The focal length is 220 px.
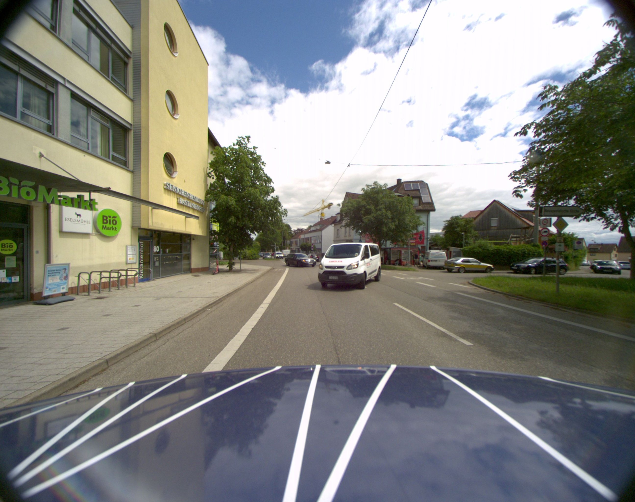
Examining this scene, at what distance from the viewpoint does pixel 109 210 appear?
9.13 m

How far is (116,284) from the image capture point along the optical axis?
9.21 metres

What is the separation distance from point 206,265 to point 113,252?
9.49 metres

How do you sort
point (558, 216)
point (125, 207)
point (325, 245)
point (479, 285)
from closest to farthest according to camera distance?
point (558, 216), point (125, 207), point (479, 285), point (325, 245)

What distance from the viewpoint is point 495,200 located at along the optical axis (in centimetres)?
2985

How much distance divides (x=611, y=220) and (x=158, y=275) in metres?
25.6

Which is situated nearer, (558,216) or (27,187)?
(27,187)

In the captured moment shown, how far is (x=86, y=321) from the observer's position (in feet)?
17.9

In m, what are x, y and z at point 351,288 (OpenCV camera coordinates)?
(1.51, 1.60, 10.34)

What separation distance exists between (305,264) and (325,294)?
45.5 feet

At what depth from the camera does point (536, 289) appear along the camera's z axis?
912 centimetres

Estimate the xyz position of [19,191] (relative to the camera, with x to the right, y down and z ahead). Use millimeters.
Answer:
(-6932, -1440, 5159)

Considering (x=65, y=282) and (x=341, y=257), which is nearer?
(x=65, y=282)

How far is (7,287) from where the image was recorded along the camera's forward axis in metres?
6.17

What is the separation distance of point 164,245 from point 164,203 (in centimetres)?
275

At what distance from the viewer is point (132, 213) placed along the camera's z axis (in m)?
10.2

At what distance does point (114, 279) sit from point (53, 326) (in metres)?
4.95

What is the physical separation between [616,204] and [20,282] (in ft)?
71.5

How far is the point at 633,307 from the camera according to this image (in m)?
6.69

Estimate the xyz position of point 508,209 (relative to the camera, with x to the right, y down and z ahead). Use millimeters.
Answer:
(24619, -5734, 28872)

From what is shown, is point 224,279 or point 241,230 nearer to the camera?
point 224,279

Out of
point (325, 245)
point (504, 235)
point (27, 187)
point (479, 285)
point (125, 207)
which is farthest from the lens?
point (325, 245)

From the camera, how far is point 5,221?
21.5 ft
